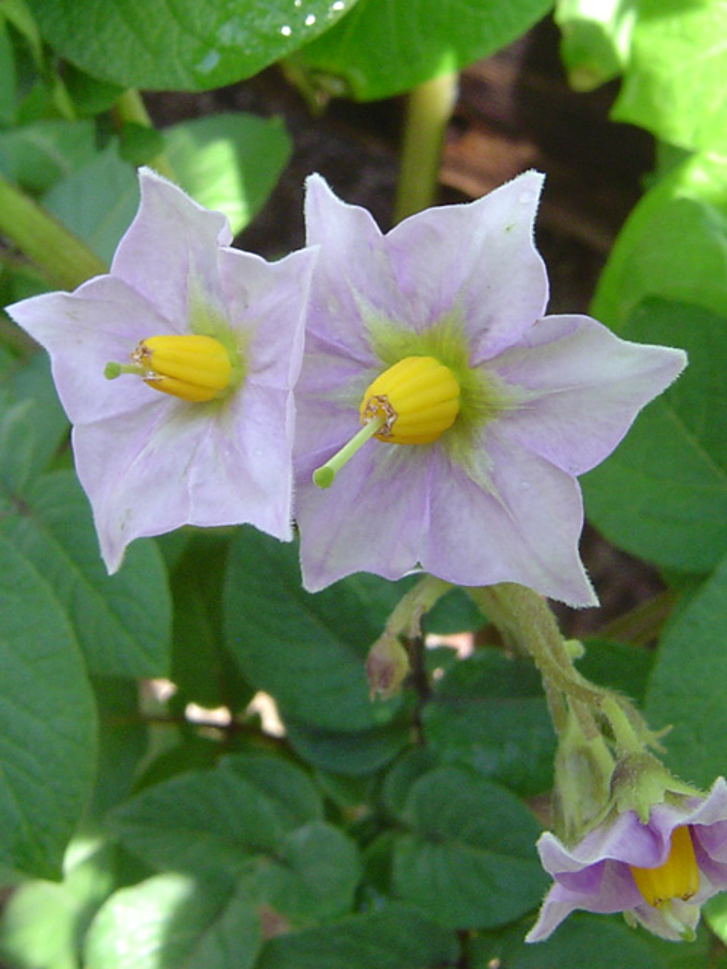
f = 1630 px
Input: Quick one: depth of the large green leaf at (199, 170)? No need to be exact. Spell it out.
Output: nineteen centimetres
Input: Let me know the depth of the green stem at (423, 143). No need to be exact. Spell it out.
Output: nineteen centimetres
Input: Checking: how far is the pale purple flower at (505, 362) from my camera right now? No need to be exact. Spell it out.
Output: twelve centimetres
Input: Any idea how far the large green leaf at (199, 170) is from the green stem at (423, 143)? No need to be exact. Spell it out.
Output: three centimetres
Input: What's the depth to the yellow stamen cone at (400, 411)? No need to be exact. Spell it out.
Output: twelve centimetres
